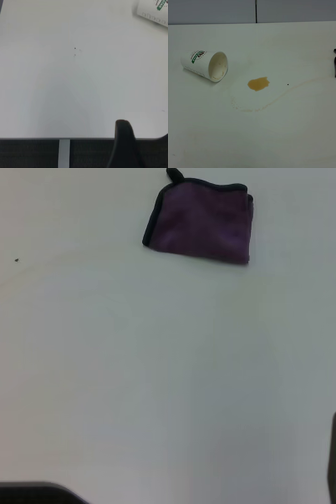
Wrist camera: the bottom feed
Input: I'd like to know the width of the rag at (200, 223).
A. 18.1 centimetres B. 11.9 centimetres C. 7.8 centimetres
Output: B
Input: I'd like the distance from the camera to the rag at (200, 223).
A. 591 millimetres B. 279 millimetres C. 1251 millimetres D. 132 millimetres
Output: A
